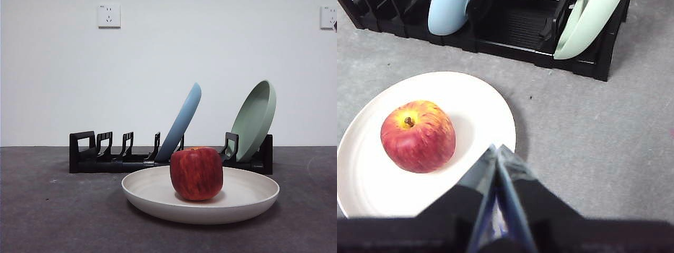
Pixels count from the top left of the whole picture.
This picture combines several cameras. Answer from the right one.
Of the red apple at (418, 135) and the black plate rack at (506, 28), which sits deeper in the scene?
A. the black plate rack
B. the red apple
A. the black plate rack
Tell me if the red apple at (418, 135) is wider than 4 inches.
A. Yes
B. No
B. No
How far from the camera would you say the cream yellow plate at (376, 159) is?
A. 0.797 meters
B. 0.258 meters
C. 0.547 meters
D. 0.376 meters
D. 0.376 meters
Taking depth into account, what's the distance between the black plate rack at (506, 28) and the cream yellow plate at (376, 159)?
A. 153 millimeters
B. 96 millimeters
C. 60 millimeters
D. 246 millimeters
D. 246 millimeters
